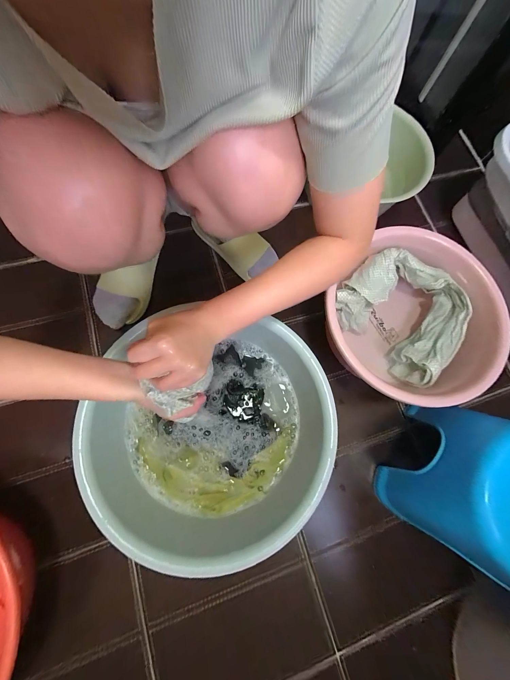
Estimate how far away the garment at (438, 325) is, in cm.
51.7
